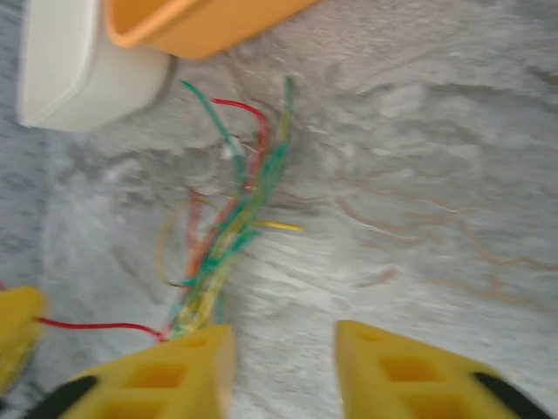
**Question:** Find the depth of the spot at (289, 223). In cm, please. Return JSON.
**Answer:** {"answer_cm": 22}

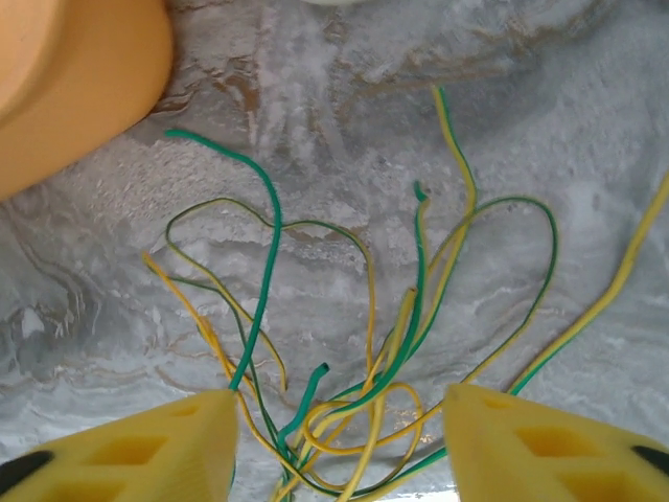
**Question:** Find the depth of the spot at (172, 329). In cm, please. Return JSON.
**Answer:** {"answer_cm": 21}

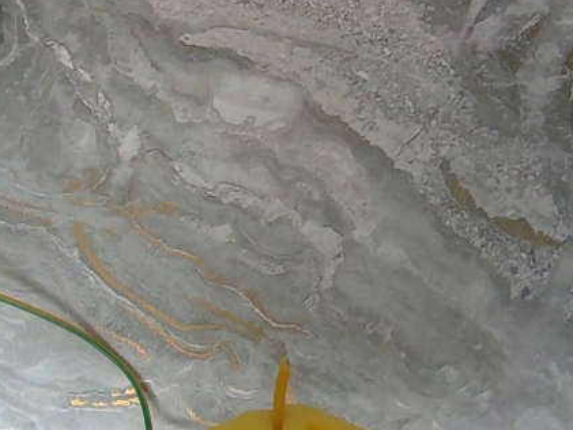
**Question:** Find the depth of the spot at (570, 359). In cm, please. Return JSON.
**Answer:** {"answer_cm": 15}

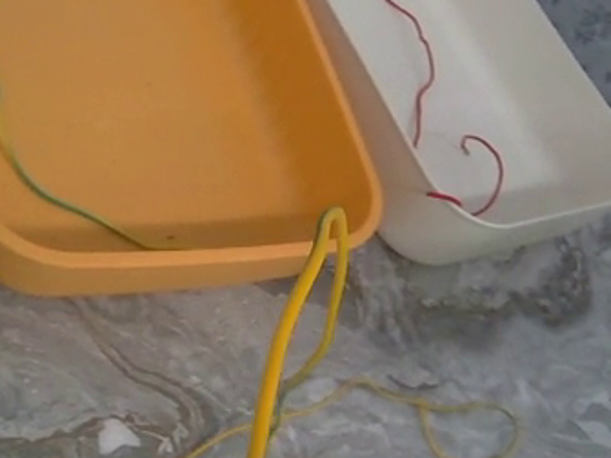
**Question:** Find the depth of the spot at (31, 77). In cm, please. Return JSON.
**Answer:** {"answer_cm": 44}

